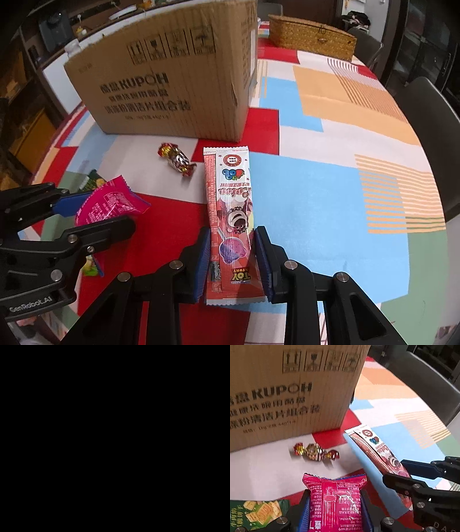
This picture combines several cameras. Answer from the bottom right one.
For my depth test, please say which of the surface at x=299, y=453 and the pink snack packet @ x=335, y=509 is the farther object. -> The surface at x=299, y=453.
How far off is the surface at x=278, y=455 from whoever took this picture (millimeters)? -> 185 millimeters.
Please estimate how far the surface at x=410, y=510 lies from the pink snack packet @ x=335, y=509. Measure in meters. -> 0.145 meters.
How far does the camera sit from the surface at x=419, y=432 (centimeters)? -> 31.2 centimeters.
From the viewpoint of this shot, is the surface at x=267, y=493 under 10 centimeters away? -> No.
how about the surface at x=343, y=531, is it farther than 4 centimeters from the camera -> Yes.
